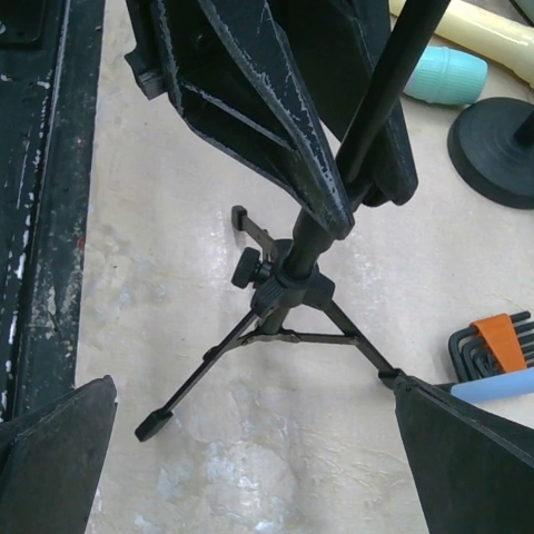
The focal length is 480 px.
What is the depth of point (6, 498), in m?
0.08
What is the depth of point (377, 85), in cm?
14.1
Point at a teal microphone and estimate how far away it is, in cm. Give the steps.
Pixel: (448, 78)
Edge pixels: (439, 102), (456, 50)
Size in pixels = sqrt((456 - 439)^2 + (102 - 50)^2) = 55 px
Real size: about 4.3 cm
Depth = focal length * real size / size in pixels = 480 * 4.3 / 55 = 37.5 cm
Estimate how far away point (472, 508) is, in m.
0.10
